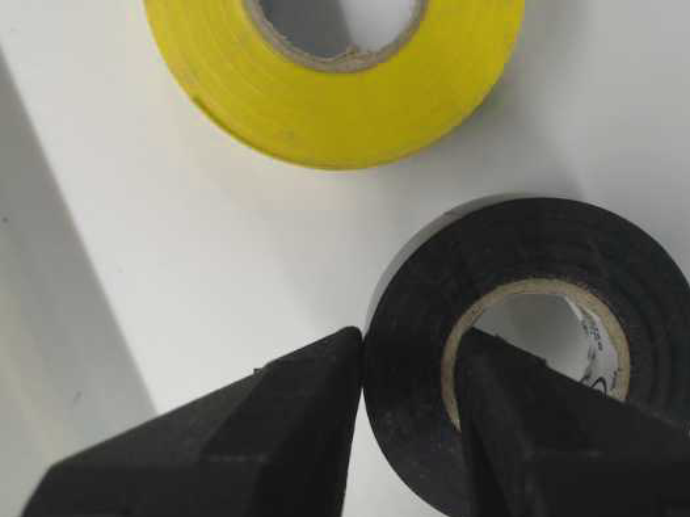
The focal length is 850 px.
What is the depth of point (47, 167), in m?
0.183
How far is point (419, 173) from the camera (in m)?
0.191
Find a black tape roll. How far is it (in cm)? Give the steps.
Pixel: (618, 282)
Edges: (366, 407), (680, 271)
Span in the image = sqrt((680 - 366)^2 + (407 - 271)^2) = 342 px
True span: about 6.1 cm
Depth = focal length * true span / span in the image = 850 * 6.1 / 342 = 15.2 cm
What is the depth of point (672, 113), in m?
0.194
